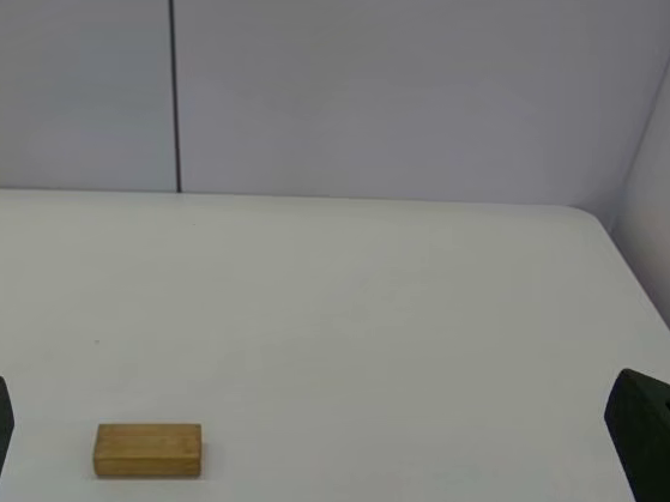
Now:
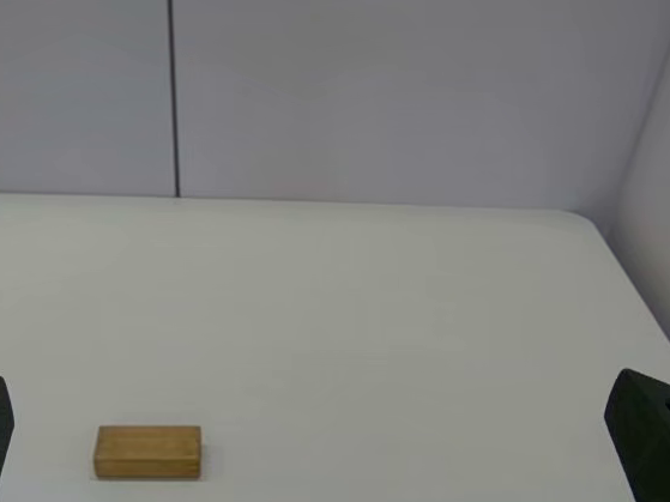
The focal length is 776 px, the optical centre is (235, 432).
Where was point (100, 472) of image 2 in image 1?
[99, 471]
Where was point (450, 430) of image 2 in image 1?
[451, 429]
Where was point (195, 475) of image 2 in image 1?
[196, 473]
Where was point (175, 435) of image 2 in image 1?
[175, 433]
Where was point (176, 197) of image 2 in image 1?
[177, 192]
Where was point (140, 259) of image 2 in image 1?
[141, 256]
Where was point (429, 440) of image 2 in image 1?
[431, 439]
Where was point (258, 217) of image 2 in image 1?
[259, 213]
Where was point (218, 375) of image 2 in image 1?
[219, 373]
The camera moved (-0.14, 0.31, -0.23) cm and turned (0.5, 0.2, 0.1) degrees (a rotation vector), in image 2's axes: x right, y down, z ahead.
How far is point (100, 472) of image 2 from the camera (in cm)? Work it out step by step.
Same point in image 1: (99, 471)
Lens distortion: small
Corrected for the turn = (99, 471) rotated by (-0.5, -0.2, -0.1) degrees = (96, 478)
Shift in y = 478 - 472 = 6 px, too small to triangulate
Depth by eye: about 39.6 cm
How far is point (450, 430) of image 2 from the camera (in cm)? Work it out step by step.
Same point in image 1: (451, 429)
Lens distortion: small
Corrected for the turn = (451, 429) rotated by (-0.5, -0.2, -0.1) degrees = (448, 435)
Shift in y = 435 - 430 = 5 px, too small to triangulate
Depth by eye: about 42.7 cm
